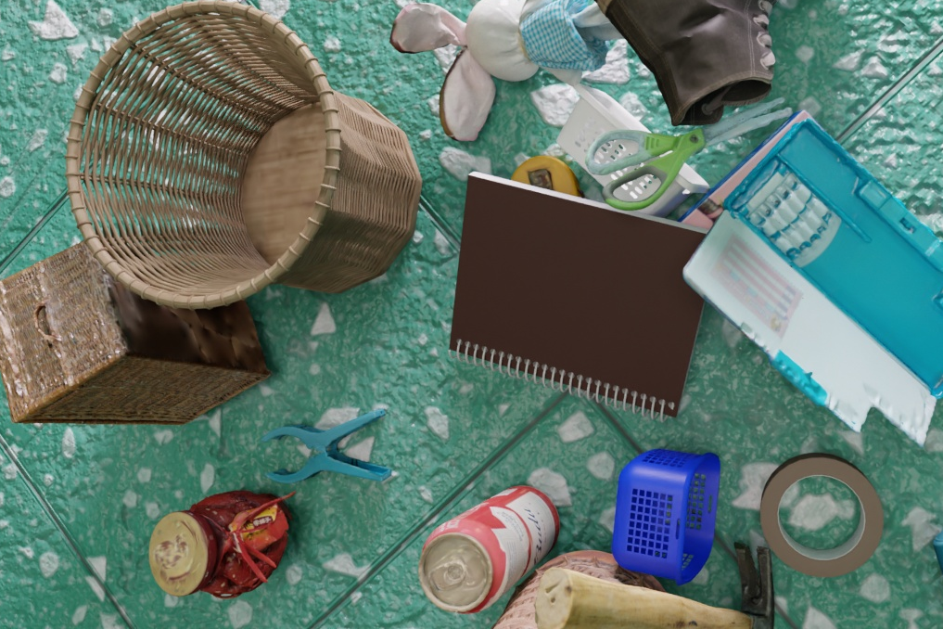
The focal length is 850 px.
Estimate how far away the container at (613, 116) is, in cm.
70.7
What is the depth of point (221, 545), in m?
0.71
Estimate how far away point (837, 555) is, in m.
0.67
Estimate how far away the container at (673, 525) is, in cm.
67.0
